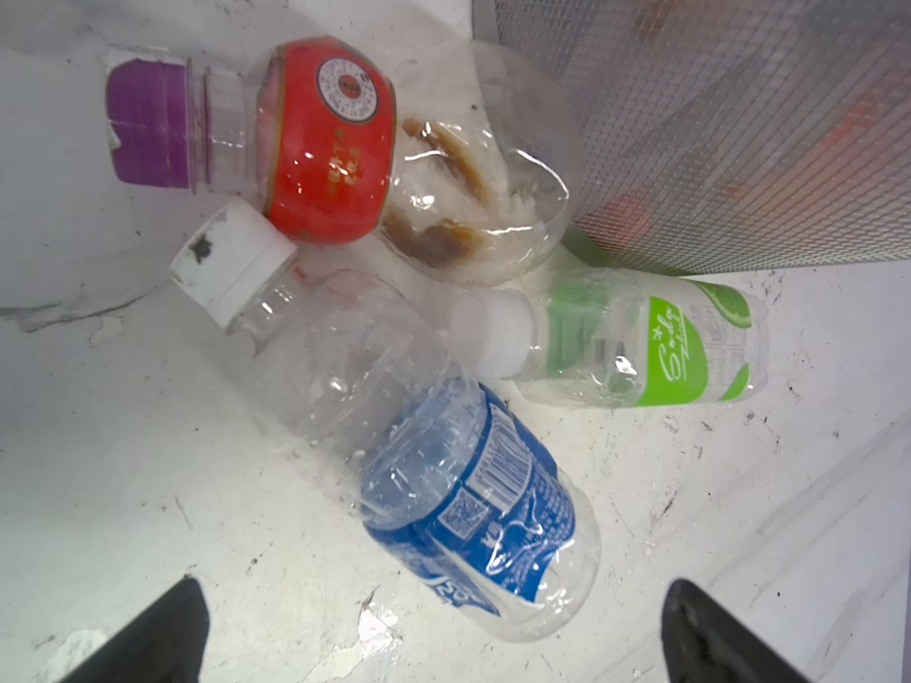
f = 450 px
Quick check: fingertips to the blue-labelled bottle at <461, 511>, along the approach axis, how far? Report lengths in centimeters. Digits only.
3.8
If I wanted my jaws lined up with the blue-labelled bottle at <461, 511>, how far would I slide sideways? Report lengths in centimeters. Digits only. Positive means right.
0.8
